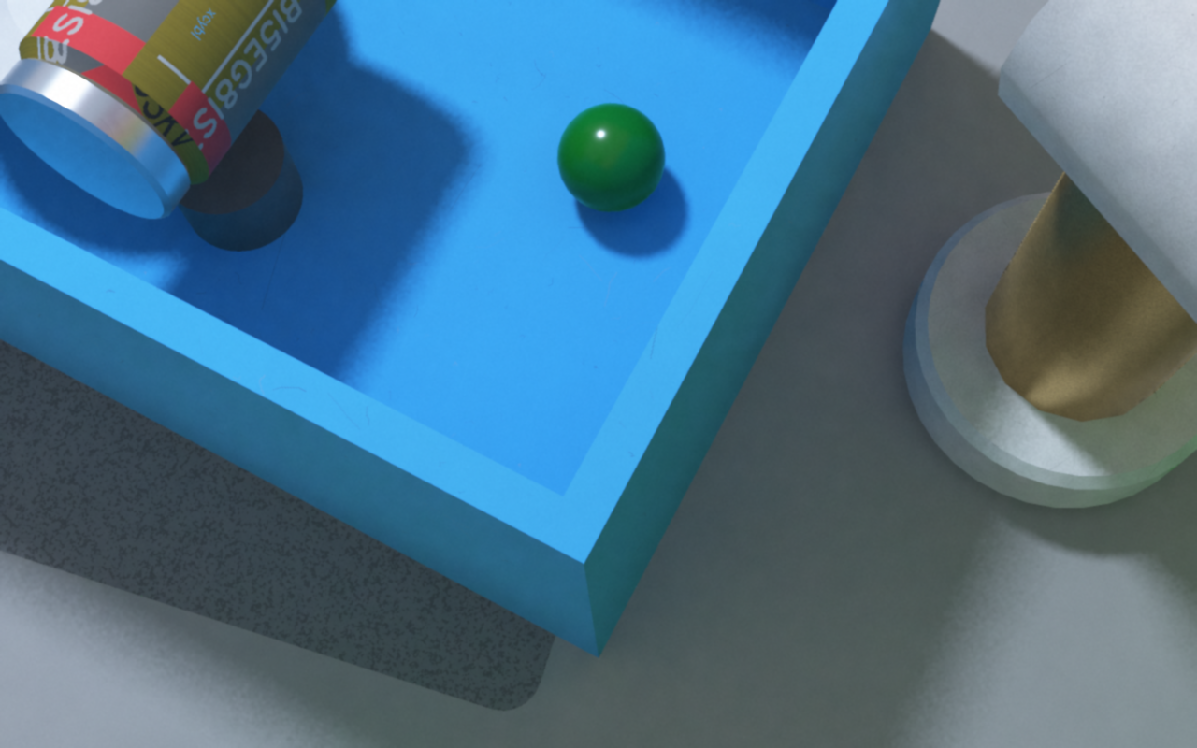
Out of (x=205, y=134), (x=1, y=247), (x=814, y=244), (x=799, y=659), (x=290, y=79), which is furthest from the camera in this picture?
(x=290, y=79)

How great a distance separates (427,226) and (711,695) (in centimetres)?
21.7

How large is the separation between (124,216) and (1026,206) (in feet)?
1.177

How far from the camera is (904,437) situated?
0.576m

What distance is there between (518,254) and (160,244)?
14.6cm

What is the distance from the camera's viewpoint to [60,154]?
1.691 ft

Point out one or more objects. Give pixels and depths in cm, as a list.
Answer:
- jar (149, 89): 48.3 cm

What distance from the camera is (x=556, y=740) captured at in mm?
541

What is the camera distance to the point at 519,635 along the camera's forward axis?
21.81 inches

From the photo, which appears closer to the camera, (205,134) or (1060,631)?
(205,134)

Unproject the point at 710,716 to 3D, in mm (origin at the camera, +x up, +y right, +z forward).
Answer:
(-125, 41, 543)

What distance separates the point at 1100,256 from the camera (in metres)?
0.435

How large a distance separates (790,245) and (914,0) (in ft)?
0.312

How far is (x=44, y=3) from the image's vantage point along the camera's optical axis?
59.3cm

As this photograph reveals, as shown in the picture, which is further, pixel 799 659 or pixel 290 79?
pixel 290 79

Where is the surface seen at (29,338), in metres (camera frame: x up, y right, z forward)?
(0.013, -0.209, 0.550)

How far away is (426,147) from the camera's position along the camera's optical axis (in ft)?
2.026

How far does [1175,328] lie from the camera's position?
450mm
